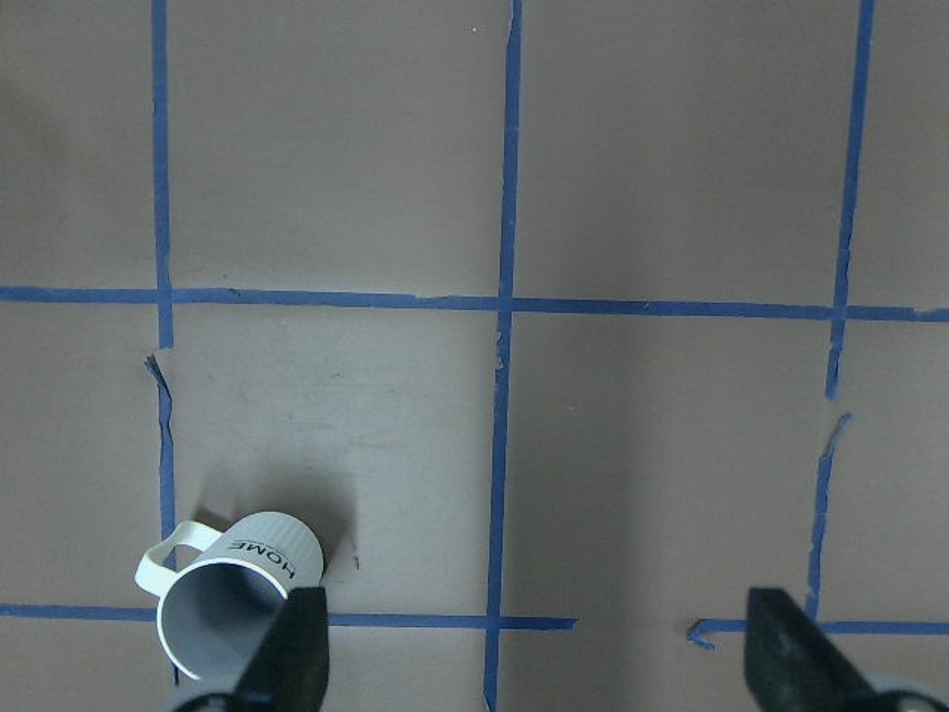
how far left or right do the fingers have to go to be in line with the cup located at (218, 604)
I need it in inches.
7.6 in left
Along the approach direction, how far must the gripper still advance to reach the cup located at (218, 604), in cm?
about 29.9 cm
